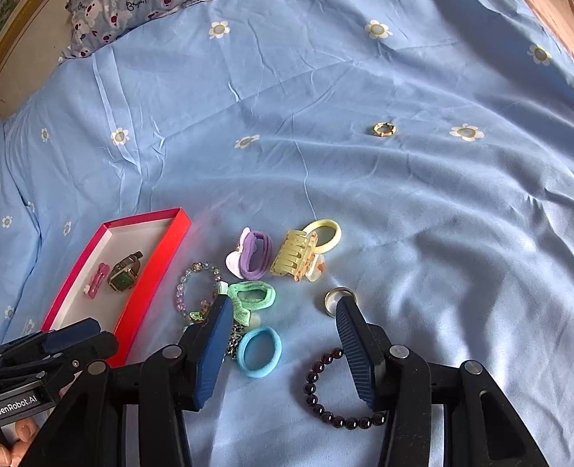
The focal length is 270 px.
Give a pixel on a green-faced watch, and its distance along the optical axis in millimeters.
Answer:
(124,275), 280 millimeters

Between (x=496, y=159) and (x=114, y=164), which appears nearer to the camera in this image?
(x=496, y=159)

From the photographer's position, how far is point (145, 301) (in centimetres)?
25.1

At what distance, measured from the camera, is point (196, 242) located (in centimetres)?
30.1

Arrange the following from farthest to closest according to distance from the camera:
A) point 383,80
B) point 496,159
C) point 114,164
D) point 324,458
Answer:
point 114,164 > point 383,80 > point 496,159 > point 324,458

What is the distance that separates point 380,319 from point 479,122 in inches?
11.74

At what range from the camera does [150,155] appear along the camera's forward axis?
50.5 cm

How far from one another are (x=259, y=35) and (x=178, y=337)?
53.5cm

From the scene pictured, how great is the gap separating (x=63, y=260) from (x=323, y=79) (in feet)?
2.233

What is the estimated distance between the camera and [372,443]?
104 millimetres

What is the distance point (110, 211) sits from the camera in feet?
1.677

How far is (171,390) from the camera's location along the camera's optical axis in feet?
0.198

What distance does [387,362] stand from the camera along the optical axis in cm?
7.4

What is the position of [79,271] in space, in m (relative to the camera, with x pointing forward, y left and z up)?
(0.338, 0.344, -0.063)

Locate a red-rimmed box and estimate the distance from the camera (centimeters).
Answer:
(156, 264), 27.4 centimeters

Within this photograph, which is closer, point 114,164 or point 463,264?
point 463,264

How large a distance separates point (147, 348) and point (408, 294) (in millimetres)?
231

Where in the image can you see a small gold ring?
(384, 130)

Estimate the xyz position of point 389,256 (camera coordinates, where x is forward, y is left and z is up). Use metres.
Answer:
(0.190, -0.077, -0.018)

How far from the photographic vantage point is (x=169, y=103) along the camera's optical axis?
0.483 metres
